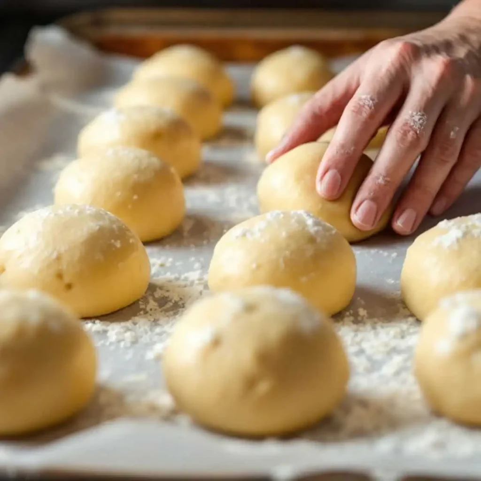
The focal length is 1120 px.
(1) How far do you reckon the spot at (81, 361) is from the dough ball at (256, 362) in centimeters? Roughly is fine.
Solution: ~6 centimeters.
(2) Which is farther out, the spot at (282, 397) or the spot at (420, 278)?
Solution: The spot at (420, 278).
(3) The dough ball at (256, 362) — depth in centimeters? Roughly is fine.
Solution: ~38 centimeters.
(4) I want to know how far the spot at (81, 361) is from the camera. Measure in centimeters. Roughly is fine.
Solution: ~39 centimeters.
